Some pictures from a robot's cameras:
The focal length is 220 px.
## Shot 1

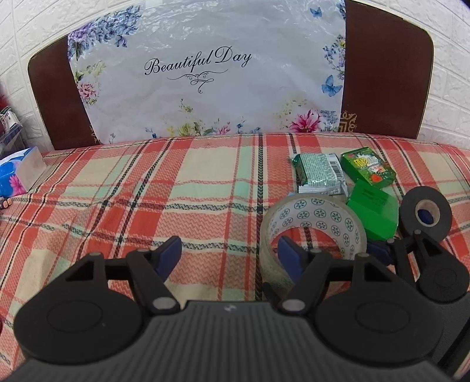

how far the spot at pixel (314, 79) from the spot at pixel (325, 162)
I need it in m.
0.144

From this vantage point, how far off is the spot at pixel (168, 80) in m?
0.297

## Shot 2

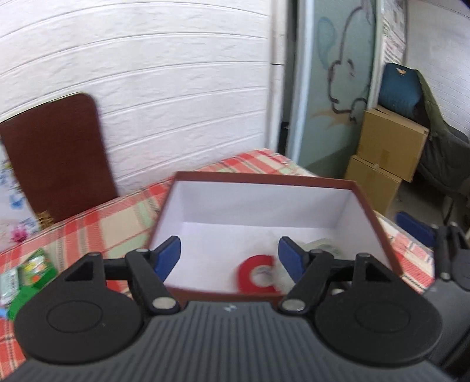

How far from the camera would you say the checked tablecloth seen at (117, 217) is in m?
0.352

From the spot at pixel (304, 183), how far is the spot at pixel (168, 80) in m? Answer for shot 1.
0.246

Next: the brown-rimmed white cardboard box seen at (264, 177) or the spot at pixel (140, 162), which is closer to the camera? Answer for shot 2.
brown-rimmed white cardboard box seen at (264, 177)

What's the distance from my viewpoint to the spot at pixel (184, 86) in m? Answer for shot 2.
0.427

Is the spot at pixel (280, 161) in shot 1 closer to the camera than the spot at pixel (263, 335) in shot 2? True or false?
False

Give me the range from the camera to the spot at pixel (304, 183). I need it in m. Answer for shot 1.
0.223

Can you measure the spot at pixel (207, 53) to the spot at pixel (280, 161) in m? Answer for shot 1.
0.186

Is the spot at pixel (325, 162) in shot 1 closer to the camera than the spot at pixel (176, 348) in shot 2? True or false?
False

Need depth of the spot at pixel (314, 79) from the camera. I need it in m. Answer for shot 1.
0.283

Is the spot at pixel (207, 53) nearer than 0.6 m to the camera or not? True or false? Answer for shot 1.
True

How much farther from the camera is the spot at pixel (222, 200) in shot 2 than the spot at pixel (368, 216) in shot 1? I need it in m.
0.155

